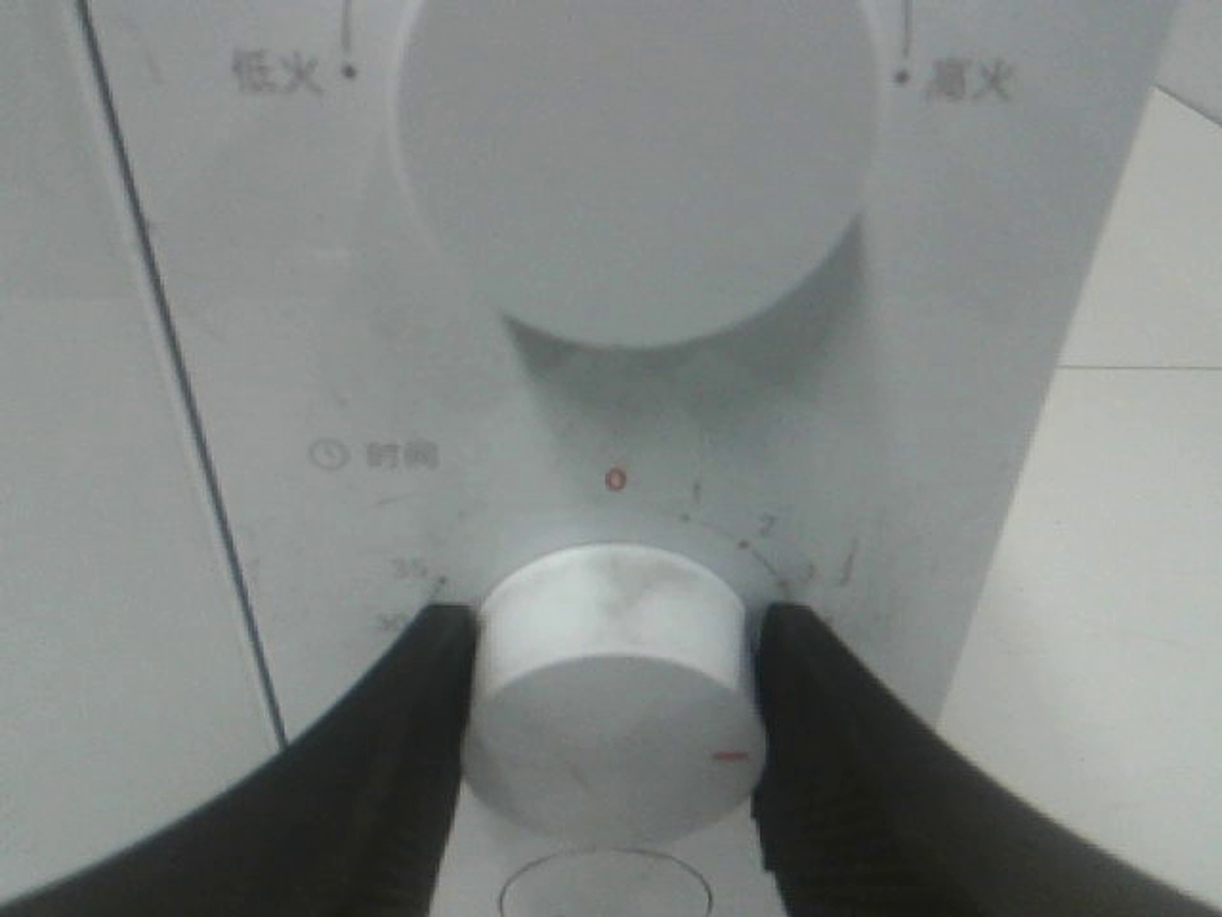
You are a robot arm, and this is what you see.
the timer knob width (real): 32 mm.
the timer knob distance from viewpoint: 108 mm.
